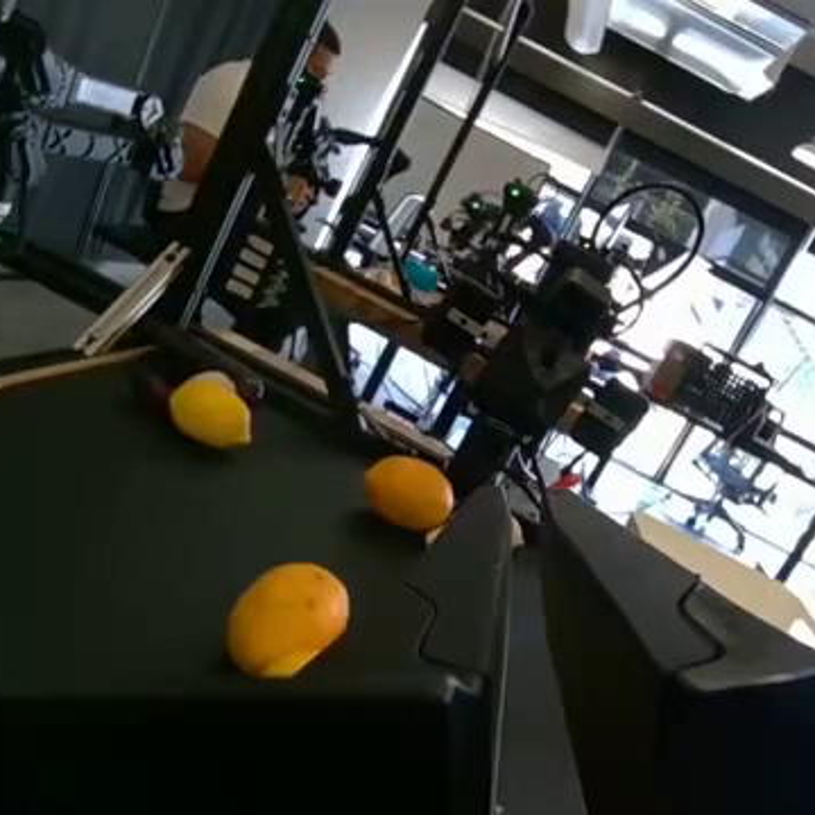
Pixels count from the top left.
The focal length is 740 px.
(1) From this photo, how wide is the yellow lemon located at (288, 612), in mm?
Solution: 64 mm
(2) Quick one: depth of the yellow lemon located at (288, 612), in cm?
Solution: 36.4 cm
